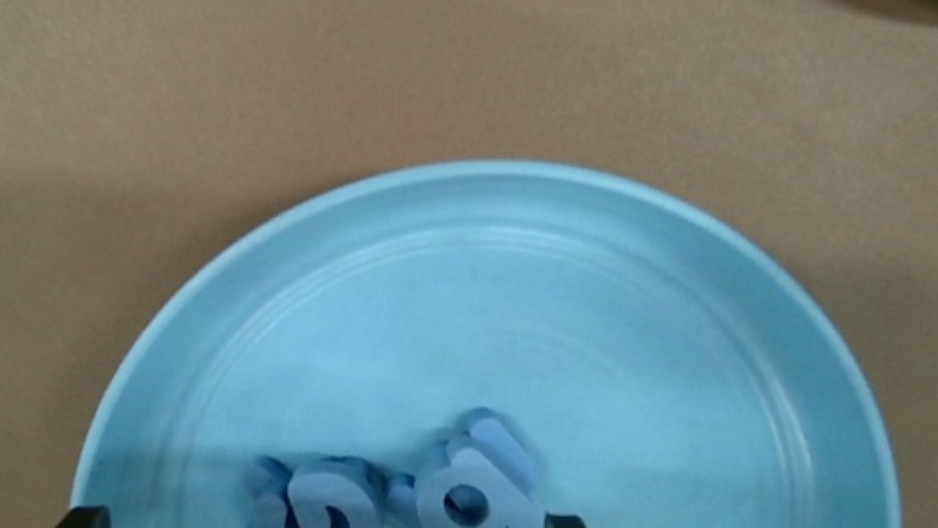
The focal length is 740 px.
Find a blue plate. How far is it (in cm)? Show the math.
Location: (694, 413)
Edges: (80, 466), (876, 412)
Apparent size = √((876 − 80)² + (466 − 412)²) = 798 px
Physical size ≈ 18.3 cm
Depth = focal length × physical size / apparent size = 740 × 18.3 / 798 = 17.0 cm
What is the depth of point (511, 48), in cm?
18.1
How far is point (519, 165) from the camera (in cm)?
15.6
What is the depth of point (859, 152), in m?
0.186
